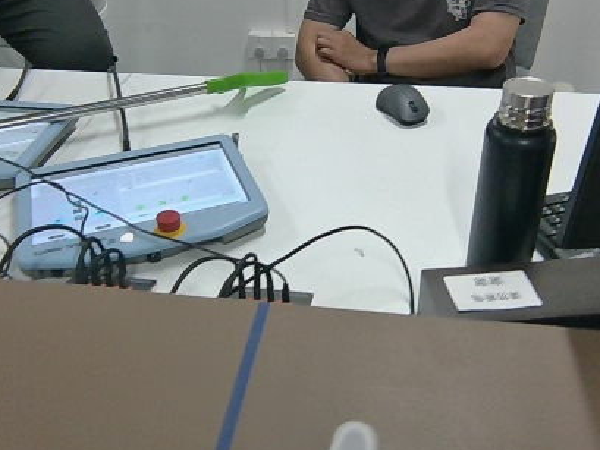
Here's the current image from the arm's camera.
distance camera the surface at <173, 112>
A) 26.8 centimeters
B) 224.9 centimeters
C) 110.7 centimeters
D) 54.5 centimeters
C
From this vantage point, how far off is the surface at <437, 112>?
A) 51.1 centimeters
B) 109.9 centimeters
B
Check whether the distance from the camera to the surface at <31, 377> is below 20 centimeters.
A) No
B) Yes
A
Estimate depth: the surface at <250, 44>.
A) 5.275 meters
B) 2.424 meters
B
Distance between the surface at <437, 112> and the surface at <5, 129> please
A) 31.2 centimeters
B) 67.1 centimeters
B
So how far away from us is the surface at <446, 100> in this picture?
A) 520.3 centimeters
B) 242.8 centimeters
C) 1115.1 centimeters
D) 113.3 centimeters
D
